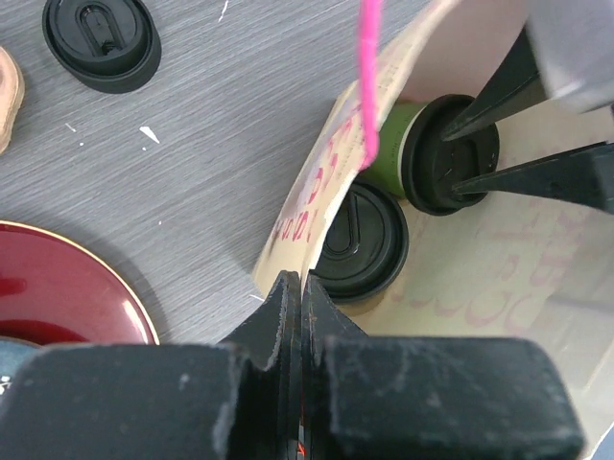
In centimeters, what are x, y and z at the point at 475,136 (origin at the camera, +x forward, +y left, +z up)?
(26.0, -11.6, 6.6)

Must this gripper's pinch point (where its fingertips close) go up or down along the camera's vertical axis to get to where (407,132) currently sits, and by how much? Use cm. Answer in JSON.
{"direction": "up", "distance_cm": 8.5}

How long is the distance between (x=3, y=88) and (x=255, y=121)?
0.205 metres

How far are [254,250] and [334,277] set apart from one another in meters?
0.157

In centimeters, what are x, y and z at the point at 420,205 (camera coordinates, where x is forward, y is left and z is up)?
(26.6, -8.0, 1.9)

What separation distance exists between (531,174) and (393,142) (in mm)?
106

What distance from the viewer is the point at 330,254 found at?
250 mm

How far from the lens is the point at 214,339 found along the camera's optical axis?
0.380 meters

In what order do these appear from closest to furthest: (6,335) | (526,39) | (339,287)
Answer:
(526,39), (339,287), (6,335)

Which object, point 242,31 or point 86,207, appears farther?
point 242,31

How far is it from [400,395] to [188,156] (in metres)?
0.372

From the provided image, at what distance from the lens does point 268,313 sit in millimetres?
97

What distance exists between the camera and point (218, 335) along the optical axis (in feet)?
1.248

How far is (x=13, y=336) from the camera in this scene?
13.31 inches

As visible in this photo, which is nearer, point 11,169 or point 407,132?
point 407,132

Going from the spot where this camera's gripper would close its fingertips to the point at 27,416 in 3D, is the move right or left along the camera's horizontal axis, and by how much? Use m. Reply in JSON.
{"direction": "left", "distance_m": 0.019}

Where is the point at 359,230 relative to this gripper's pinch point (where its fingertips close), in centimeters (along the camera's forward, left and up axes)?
(10.1, -3.7, 1.9)

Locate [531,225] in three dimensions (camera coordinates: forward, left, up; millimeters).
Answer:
(223, -133, 4)

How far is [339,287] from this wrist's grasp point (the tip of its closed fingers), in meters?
0.101

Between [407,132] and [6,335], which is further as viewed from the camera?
[6,335]

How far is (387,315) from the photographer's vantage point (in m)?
0.294

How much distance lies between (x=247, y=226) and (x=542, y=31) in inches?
11.80

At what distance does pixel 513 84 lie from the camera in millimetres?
162

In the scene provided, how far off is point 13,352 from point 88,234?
0.117 m

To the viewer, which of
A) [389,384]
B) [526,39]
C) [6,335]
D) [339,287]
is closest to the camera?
[389,384]

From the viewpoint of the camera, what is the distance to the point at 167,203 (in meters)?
0.367

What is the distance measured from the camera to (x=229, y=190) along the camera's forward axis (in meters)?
0.379
